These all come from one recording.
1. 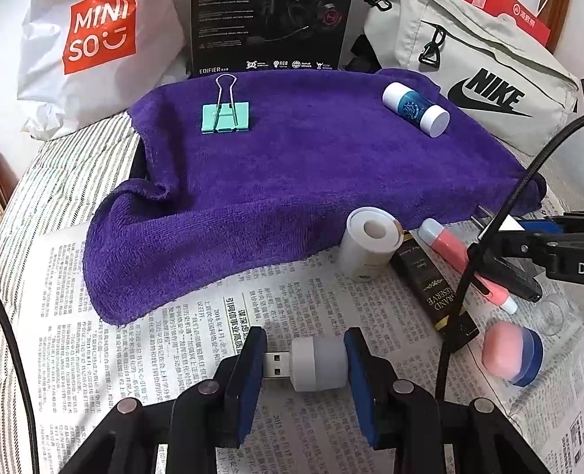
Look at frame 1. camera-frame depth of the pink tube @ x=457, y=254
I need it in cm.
15.2 centimetres.
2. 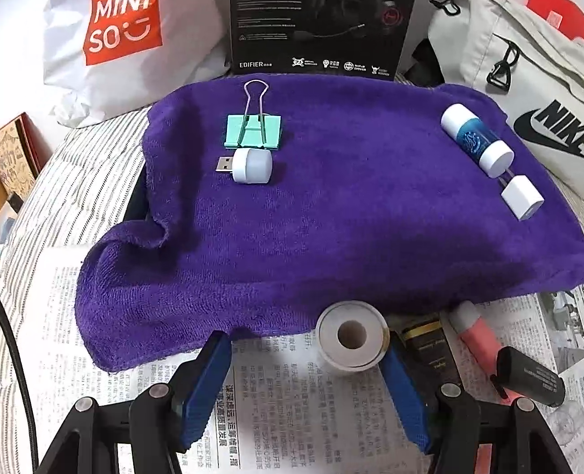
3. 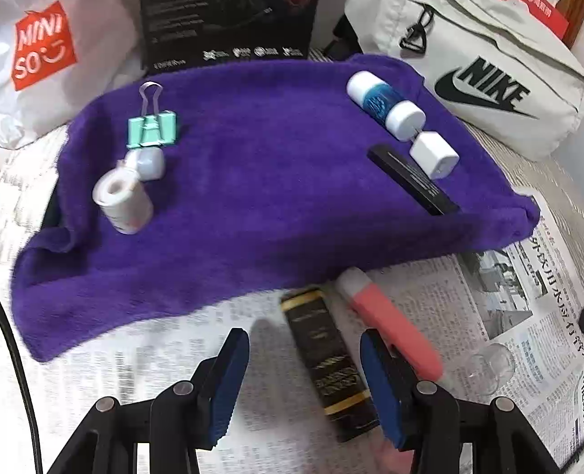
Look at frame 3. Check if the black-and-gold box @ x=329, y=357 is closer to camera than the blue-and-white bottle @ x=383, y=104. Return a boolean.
True
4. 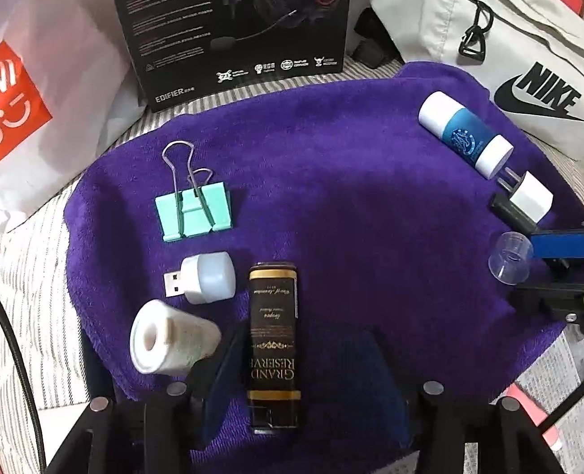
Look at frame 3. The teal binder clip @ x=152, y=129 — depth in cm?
18.9 centimetres.
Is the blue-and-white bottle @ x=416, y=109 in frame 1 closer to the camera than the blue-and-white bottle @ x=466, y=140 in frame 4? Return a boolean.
False
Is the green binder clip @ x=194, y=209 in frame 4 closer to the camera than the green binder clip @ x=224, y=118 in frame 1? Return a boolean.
True
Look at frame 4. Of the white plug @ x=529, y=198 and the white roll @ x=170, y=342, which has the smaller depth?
The white roll.
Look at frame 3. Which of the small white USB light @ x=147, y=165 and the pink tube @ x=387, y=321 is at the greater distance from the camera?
The small white USB light.
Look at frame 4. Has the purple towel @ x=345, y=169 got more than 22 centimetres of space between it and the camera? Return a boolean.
False
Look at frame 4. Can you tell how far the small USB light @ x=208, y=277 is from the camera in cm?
11.7 centimetres.
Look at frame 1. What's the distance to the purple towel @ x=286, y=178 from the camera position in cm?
18.9 centimetres.
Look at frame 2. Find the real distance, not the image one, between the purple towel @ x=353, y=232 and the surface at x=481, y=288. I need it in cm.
8.1 centimetres.
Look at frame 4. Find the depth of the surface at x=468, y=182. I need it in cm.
16.9 centimetres.
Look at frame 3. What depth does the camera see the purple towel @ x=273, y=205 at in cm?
17.0 centimetres.
